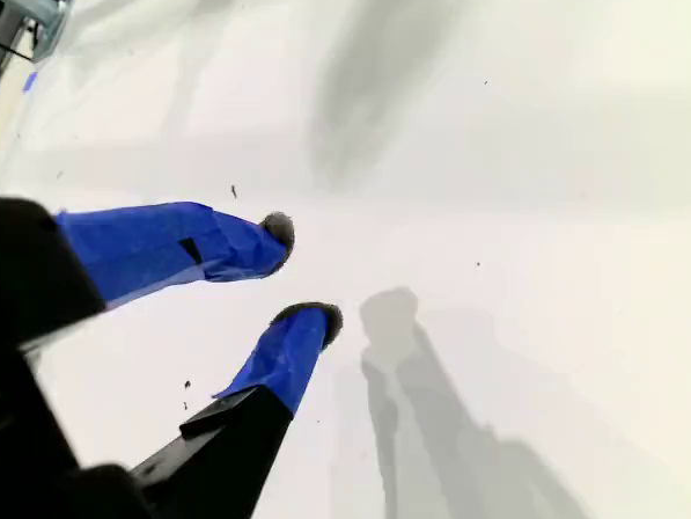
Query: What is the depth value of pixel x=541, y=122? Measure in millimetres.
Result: approximately 131 mm
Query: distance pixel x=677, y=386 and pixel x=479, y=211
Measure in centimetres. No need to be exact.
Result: approximately 6 cm
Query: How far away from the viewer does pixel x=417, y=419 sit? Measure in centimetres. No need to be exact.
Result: approximately 13 cm
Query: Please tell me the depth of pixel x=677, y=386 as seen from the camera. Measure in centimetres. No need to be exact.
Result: approximately 10 cm
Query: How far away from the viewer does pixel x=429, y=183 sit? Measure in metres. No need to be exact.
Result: approximately 0.15 m
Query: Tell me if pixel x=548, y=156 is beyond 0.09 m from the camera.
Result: yes
